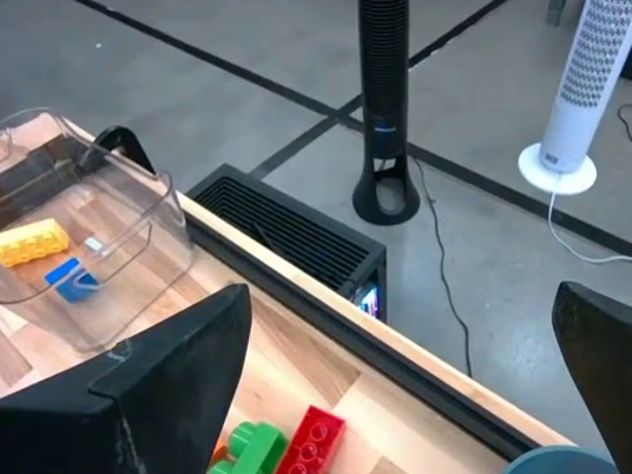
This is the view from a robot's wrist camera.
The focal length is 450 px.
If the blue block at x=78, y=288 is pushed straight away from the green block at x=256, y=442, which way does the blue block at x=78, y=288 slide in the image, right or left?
Left.
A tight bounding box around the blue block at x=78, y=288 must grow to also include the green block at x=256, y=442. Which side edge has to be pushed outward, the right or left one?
Right.
